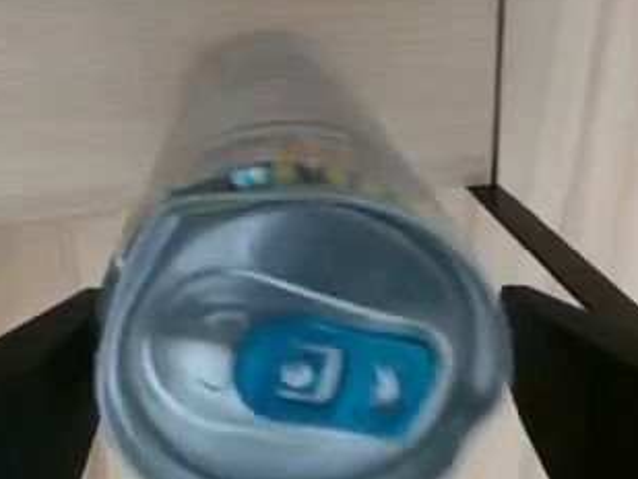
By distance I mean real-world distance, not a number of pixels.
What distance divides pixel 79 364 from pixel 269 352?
2.6 cm

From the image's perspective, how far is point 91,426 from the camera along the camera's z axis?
9.5cm

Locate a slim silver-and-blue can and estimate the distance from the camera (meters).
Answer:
(296, 368), 0.092 meters

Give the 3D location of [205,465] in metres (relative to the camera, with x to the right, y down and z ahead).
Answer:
(-0.016, 0.031, 0.094)

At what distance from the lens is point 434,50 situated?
0.21 metres

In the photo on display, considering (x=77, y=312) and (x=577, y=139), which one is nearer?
(x=77, y=312)

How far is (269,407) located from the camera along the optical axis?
9.2 centimetres

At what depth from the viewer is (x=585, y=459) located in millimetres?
89

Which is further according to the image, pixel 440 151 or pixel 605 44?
pixel 605 44

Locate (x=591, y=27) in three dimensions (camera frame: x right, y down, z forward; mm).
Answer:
(100, -79, 253)

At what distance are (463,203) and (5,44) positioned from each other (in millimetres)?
181

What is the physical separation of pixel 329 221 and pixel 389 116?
0.423 feet

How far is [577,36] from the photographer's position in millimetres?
254

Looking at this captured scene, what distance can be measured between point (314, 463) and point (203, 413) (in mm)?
17

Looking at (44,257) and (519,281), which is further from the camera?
(519,281)

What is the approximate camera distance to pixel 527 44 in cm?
25.3

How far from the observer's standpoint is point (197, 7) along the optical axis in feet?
0.63

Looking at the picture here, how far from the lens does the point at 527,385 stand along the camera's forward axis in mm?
102
